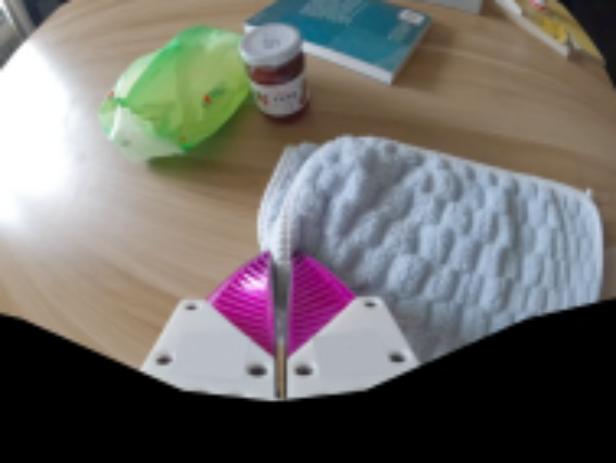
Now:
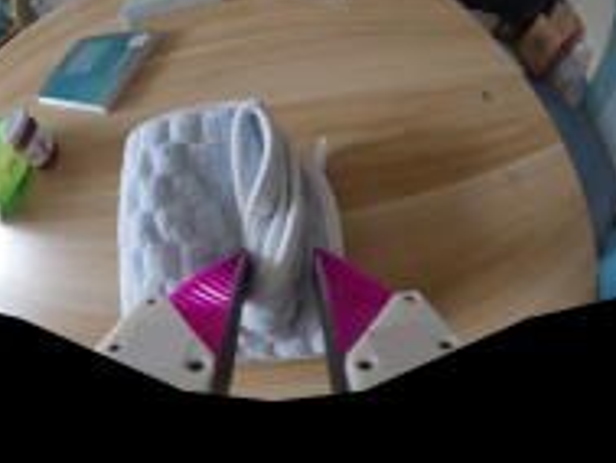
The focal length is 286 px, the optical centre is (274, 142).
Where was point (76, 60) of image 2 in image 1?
[313, 5]
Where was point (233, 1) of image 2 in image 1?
[485, 19]
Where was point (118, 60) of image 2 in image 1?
[395, 28]
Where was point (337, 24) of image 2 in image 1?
[570, 85]
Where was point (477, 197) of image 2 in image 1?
out of view
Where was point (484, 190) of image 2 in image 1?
out of view
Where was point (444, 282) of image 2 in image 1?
out of view
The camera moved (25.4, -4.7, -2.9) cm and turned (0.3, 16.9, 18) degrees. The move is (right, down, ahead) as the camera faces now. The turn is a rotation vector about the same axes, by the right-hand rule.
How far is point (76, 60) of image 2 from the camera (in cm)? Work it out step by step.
In image 1: (313, 5)
Lens distortion: too large to triangulate
Estimated depth ~ 43.7 cm
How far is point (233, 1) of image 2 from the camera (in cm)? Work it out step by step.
In image 1: (485, 19)
Lens distortion: too large to triangulate
Estimated depth ~ 48.3 cm
